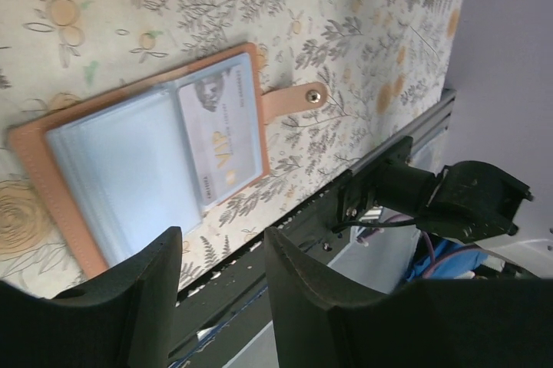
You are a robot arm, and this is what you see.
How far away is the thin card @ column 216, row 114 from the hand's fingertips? About 3.7 inches.
